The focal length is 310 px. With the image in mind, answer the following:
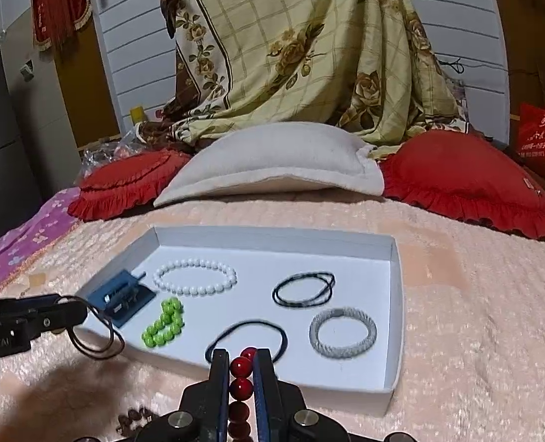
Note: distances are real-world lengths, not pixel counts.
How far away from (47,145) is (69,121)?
0.32 meters

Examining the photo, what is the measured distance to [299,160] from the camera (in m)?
0.51

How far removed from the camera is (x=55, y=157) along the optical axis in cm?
152.9

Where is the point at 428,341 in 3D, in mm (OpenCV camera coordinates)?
(138, 95, 225)

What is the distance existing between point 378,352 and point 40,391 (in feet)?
1.04

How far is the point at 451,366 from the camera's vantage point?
0.646ft

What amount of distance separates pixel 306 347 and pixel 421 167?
16.49 inches

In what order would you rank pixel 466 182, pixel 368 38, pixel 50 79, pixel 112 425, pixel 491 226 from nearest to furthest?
pixel 112 425, pixel 491 226, pixel 466 182, pixel 368 38, pixel 50 79

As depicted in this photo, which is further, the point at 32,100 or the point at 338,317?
the point at 32,100

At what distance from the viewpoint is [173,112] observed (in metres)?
1.14

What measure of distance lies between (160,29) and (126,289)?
4.318 feet

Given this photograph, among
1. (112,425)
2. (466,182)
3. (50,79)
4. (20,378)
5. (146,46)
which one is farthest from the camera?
(50,79)

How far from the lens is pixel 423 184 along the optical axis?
1.615ft

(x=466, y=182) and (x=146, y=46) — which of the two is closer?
(x=466, y=182)

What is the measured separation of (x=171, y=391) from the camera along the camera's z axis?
206 mm

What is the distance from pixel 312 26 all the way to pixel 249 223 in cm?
83.4

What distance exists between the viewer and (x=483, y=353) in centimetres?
20.1

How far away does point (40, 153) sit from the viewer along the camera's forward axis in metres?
1.52

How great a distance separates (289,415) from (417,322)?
22.2 centimetres

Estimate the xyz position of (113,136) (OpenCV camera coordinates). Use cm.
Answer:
(-77.7, -46.5, 137.6)

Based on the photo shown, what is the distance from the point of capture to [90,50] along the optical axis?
46.41 inches

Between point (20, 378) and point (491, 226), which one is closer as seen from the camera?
point (20, 378)

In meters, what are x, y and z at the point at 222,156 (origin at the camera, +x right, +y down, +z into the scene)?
(-0.092, -0.125, 0.577)
